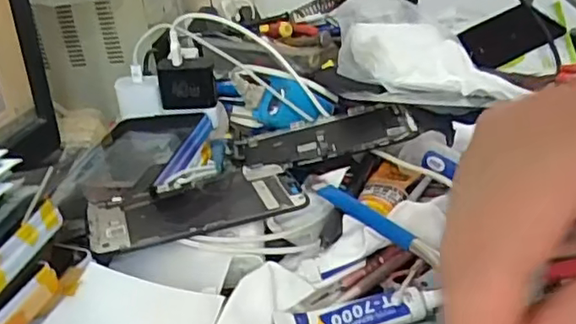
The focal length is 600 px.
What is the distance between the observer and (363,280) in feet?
1.209

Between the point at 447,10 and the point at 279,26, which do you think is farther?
the point at 447,10

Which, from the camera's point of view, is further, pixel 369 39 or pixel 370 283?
pixel 369 39

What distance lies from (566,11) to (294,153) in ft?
1.364

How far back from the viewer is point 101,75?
0.654 metres

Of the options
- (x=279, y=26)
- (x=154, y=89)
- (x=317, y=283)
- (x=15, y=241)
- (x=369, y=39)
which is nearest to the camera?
(x=15, y=241)

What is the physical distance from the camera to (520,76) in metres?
0.600

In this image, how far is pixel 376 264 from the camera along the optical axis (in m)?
0.379

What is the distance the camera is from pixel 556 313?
0.498 feet

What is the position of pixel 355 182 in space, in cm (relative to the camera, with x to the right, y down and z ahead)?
(5.0, 1.6, 44.7)

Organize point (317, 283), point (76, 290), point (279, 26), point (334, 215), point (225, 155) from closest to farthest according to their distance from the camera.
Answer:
point (76, 290) < point (317, 283) < point (334, 215) < point (225, 155) < point (279, 26)

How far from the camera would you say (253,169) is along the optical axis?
1.484 feet

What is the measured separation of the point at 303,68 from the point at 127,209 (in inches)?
12.70

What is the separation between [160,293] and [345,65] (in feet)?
1.074

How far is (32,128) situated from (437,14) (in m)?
0.574

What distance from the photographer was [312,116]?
52.0 cm

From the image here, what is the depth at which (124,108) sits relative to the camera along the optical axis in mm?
568

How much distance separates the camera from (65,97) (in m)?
0.666

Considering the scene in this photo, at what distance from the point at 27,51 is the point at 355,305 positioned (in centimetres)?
31.4

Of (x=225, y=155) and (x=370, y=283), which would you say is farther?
(x=225, y=155)

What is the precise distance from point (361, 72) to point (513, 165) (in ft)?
1.423

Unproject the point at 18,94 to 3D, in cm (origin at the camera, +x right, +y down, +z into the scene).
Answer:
(-20.9, -5.2, 46.0)

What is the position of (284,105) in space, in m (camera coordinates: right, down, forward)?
(-0.004, -0.049, 0.529)
